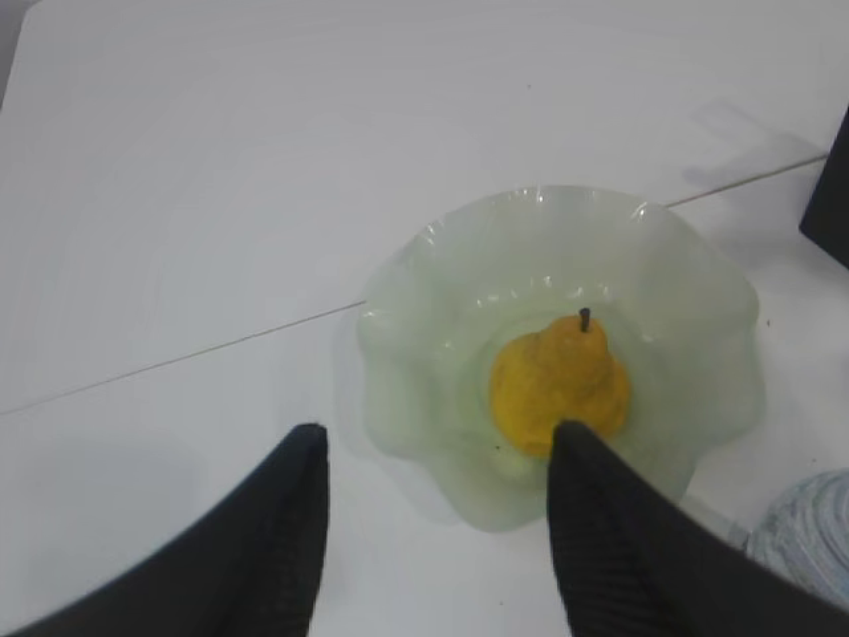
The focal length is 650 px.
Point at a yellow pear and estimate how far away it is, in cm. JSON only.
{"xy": [555, 374], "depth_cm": 32.4}
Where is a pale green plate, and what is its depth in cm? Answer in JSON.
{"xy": [518, 259], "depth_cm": 43.6}
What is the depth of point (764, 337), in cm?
39.6
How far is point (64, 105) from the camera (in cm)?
70.2
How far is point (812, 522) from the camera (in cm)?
20.8
